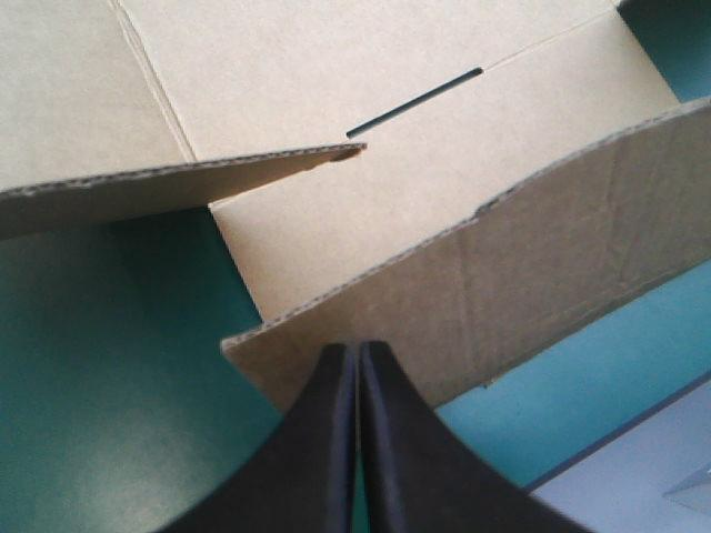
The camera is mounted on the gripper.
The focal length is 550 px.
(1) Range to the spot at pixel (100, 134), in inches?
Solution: 8.5 in
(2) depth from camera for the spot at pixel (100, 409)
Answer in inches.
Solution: 7.7 in
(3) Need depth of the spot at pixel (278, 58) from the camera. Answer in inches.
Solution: 8.9 in
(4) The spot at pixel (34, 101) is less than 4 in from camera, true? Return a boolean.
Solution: False
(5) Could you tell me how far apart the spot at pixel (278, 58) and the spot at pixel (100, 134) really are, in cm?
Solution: 7.6 cm
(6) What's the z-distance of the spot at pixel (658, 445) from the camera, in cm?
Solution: 18.6 cm
